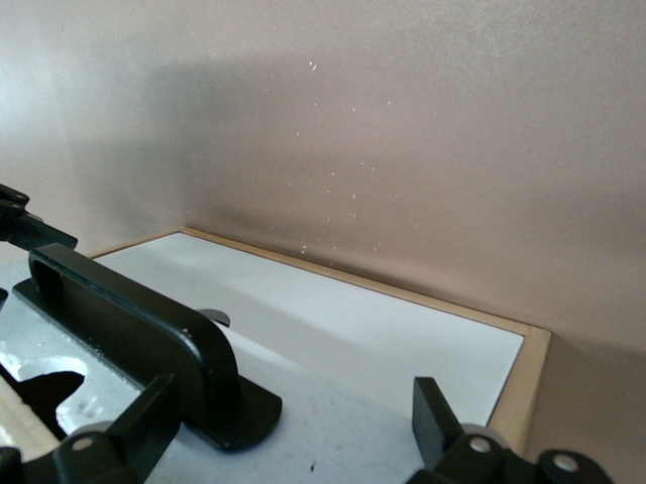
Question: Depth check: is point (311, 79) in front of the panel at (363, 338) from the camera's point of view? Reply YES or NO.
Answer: NO.

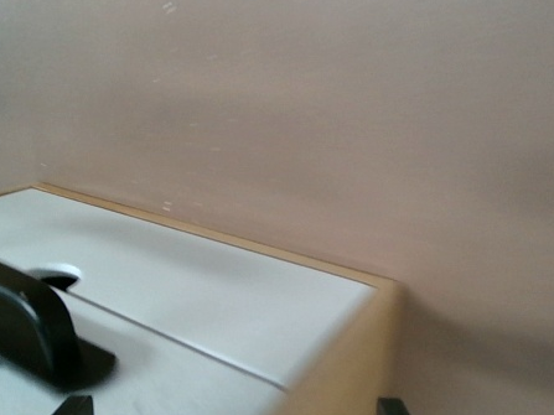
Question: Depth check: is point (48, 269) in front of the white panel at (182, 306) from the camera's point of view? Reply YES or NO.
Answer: NO.

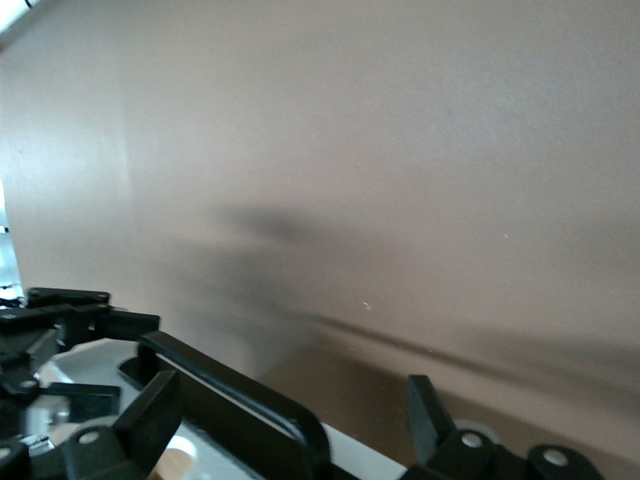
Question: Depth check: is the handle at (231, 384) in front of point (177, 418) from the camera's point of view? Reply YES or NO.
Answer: NO.

